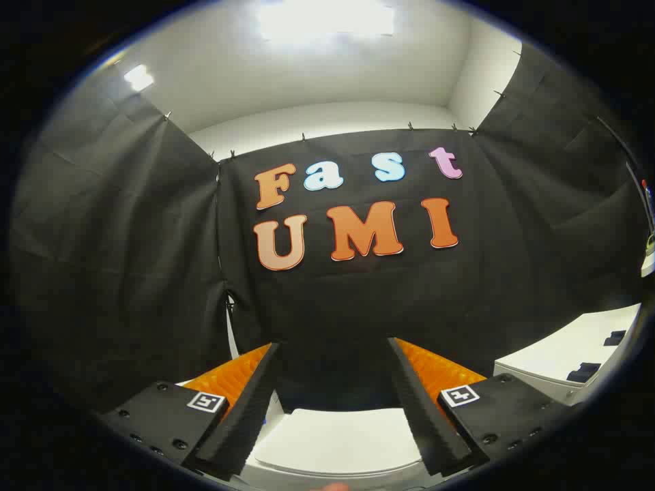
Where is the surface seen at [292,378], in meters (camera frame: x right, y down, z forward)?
(-0.243, 1.024, 1.198)

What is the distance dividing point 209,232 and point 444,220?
1.485 metres

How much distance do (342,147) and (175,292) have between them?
147.8 cm

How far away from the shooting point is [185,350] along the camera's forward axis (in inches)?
33.13

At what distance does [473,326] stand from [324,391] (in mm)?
1043

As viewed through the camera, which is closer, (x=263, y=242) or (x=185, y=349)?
(x=185, y=349)

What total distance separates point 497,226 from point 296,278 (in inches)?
52.32

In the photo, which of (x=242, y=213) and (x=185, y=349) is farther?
(x=242, y=213)

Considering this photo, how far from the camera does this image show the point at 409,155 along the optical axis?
131.7 cm

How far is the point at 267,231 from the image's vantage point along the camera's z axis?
1338mm

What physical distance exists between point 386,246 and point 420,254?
20.5 cm

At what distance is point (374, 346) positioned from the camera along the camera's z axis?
110.4cm

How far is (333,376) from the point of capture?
1.128 meters

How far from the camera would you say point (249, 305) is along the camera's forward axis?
129.5cm

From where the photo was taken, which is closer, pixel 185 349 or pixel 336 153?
pixel 185 349

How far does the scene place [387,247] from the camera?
3.891 ft

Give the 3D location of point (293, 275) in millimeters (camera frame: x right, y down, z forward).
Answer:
(-198, 199, 1268)

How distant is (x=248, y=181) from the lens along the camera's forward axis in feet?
4.690

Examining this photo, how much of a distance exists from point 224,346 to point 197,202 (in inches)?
42.26

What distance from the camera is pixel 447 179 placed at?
1239 mm

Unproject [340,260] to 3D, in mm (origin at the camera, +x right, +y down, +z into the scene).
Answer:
(70, 94, 1225)
